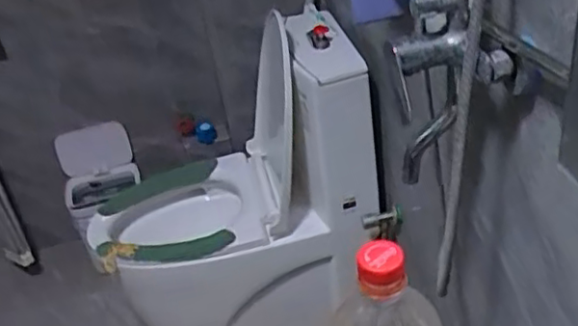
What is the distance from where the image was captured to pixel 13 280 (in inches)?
75.71

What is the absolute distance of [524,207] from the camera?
81.7 centimetres

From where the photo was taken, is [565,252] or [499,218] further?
[499,218]

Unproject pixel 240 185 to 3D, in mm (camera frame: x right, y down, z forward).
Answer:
(-127, 59, 1724)

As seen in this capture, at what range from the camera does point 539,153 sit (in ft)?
2.35

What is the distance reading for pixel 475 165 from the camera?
0.96 metres

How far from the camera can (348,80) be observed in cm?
133.4

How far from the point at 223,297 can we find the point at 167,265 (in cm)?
18.4

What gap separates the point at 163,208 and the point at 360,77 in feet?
2.20

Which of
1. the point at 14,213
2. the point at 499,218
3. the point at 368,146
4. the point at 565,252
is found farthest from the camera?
the point at 14,213

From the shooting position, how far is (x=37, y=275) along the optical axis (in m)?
1.93

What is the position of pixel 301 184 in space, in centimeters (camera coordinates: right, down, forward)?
(2.9, 5.1, 154.6)

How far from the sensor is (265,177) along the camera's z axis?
1.72 m

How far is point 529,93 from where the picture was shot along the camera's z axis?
73.1 cm

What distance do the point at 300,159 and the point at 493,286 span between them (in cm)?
61.2

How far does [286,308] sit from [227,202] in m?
0.32

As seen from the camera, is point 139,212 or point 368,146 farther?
point 139,212

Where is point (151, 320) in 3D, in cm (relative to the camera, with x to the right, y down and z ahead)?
(-34.7, 39.9, 167.3)

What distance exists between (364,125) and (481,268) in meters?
0.43

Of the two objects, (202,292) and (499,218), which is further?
(202,292)

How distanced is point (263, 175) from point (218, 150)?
291mm

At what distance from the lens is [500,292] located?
3.176 feet

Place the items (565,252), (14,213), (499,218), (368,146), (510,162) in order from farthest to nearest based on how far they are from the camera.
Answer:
(14,213), (368,146), (499,218), (510,162), (565,252)
